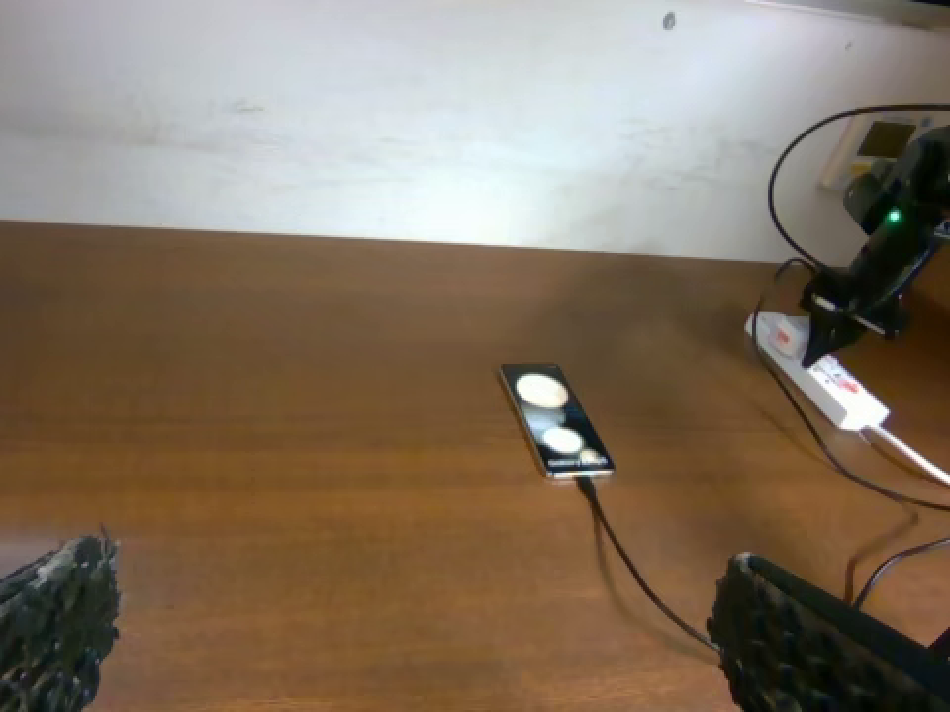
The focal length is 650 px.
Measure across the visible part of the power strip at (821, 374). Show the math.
Real span ≈ 20.0 cm
Edge pixels: (763, 313), (872, 426)
Span in the image = √((872 − 763)² + (426 − 313)²) = 157 px
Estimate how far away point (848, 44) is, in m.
0.874
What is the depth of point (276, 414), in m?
0.607
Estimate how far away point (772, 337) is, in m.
0.824
